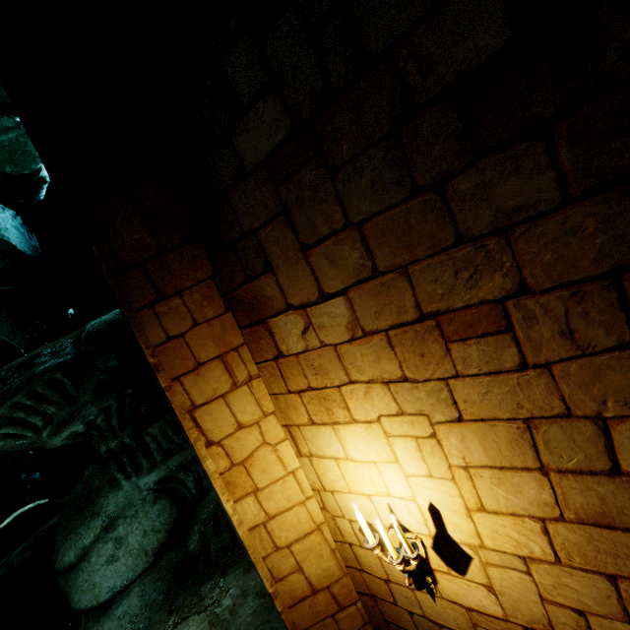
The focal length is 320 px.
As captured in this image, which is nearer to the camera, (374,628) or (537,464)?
(537,464)

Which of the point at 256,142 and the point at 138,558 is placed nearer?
the point at 256,142

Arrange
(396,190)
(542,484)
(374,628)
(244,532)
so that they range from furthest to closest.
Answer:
(374,628), (244,532), (542,484), (396,190)

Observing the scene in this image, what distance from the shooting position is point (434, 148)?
1.49 m

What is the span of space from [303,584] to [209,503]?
415 centimetres

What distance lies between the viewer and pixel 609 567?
5.69 feet

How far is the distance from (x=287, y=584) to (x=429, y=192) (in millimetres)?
3818

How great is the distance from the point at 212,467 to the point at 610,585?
9.36 ft

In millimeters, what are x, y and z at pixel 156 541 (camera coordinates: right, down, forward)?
(-3006, 4291, 5957)

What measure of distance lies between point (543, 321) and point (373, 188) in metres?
1.08

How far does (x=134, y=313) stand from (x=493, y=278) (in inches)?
105

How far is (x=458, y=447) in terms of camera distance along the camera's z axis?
6.57 ft

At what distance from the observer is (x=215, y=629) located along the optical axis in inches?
192

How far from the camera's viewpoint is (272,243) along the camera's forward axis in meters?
2.27

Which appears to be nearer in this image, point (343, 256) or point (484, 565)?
point (343, 256)

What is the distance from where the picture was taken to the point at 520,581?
210cm

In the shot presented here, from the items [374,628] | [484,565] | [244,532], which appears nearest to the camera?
[484,565]

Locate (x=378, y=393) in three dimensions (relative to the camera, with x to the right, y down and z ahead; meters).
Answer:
(0.45, 0.55, 2.21)

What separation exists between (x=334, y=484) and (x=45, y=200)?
1484cm

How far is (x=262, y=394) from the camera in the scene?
9.63ft

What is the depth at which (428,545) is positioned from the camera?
97.1 inches

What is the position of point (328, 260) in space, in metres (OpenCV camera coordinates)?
(0.09, -0.35, 2.04)

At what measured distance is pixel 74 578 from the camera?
19.1 ft
